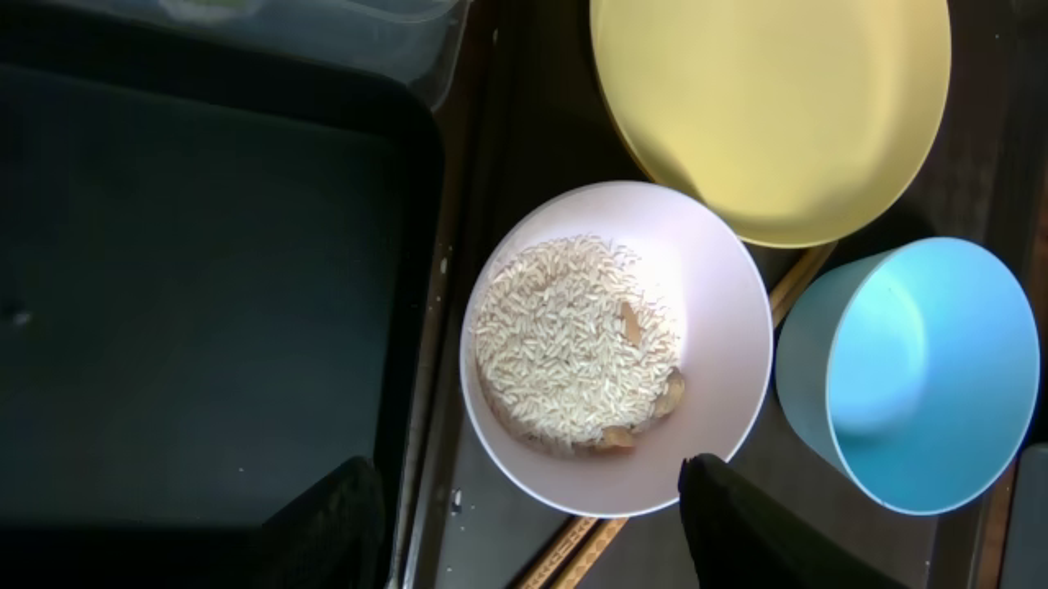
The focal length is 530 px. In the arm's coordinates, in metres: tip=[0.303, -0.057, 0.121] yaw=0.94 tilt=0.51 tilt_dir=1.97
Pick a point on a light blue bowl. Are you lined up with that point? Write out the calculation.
Light blue bowl: at (907, 365)
Spot straight below the gripper: (439, 372)
Gap right in the picture ≈ 0.245 m
Gap up in the picture ≈ -0.006 m
Picture right, in the arm's axes = (cos(yaw), sin(yaw)) = (cos(0.94), sin(0.94)) = (0.590, 0.808)
Picture up, in the arm's axes = (-sin(yaw), cos(yaw)) = (-0.808, 0.590)
Move = gap right · picture right + gap up · picture up = 0.245 · (0.590, 0.808) + (-0.006) · (-0.808, 0.590) = (0.149, 0.194) m
Goal = tip + move = (0.303, -0.057) + (0.149, 0.194) = (0.452, 0.137) m
Distance to move = √(0.149² + 0.194²) = 0.245 m
Lined up (within 0.02 m)? 0.245 ≥ 0.02, so no
